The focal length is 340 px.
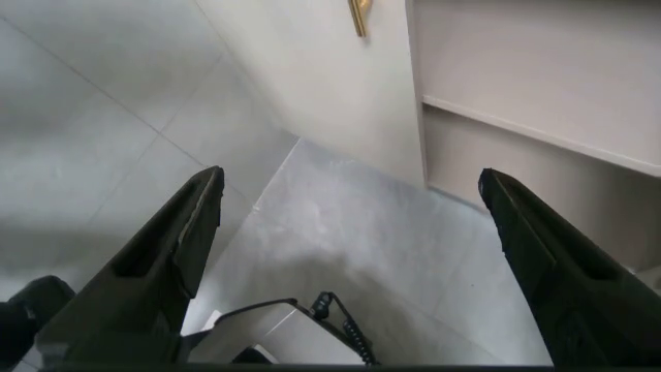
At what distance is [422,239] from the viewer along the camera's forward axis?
0.826m

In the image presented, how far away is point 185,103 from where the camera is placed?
0.694 meters

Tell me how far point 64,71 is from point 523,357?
962 mm

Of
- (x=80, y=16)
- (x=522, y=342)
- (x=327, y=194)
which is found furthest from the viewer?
(x=327, y=194)

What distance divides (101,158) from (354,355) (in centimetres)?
62.0

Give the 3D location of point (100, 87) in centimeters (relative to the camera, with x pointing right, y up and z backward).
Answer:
(-37.8, 16.0, -55.4)

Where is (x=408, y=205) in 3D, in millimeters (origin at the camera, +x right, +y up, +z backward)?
(206, -55, -867)

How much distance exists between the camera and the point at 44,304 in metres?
0.543

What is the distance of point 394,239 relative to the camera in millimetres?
846

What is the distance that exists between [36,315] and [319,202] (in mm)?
624

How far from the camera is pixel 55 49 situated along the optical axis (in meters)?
0.488

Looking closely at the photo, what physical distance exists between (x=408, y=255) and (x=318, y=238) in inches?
9.36

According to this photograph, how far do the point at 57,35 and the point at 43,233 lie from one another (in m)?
0.328

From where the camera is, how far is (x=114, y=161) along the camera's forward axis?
622mm

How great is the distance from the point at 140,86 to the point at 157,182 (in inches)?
8.09

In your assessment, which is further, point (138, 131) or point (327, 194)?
point (327, 194)

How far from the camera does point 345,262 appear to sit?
85.4 cm

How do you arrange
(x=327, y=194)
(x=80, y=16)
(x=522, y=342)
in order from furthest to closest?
(x=327, y=194), (x=522, y=342), (x=80, y=16)

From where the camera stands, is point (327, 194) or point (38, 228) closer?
point (38, 228)

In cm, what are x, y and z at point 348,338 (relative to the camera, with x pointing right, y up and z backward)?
(4.4, -34.3, -74.2)

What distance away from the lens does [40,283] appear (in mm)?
564

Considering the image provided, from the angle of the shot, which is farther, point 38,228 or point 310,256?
point 310,256

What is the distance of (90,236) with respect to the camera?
64.1cm
